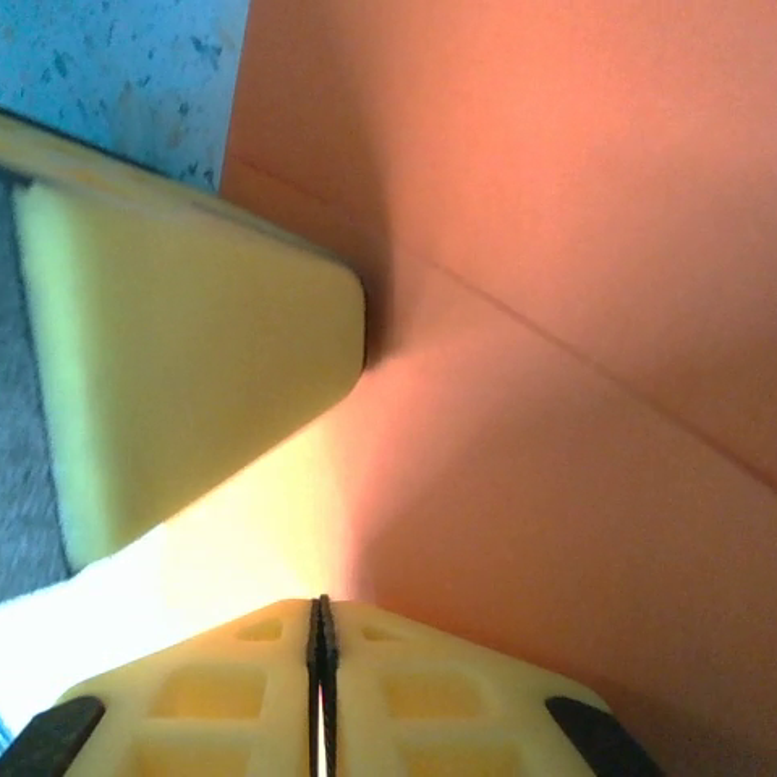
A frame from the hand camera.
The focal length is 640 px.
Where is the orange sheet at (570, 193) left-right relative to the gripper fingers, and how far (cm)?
right 2.3

